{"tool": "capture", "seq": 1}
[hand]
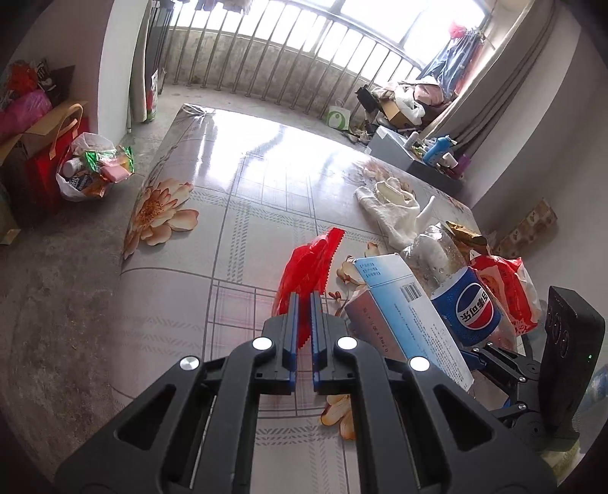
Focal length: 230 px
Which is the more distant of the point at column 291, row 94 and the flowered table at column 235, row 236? The point at column 291, row 94 is further away.
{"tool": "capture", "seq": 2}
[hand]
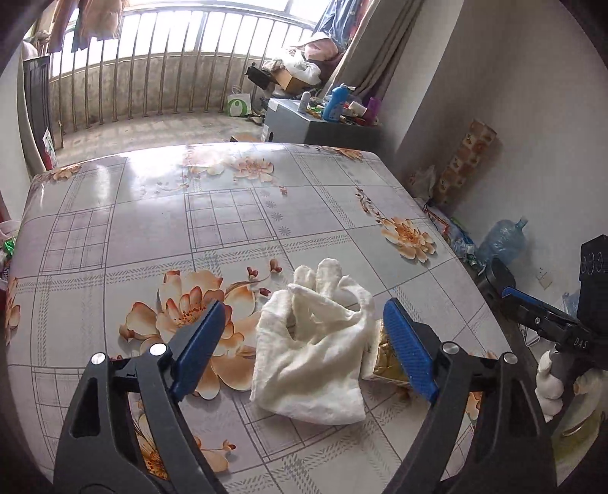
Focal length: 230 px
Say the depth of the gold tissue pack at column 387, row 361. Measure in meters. Close to 0.166 m.
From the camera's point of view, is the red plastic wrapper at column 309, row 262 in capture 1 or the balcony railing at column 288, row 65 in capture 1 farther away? the balcony railing
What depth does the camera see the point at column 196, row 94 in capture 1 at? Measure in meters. I'd estimate 1.580 m.
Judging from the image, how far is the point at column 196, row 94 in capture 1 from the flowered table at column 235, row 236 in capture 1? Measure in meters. About 2.081 m apart.
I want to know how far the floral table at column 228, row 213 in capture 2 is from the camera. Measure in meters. It's about 0.272 m away.
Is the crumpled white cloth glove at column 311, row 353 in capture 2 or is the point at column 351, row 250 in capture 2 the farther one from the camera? The point at column 351, row 250 in capture 2 is deeper.
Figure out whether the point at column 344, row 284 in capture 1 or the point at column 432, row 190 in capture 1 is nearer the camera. Pretty sure it's the point at column 344, row 284 in capture 1.
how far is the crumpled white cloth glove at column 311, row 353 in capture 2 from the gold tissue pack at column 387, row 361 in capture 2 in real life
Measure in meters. Around 0.065 m.
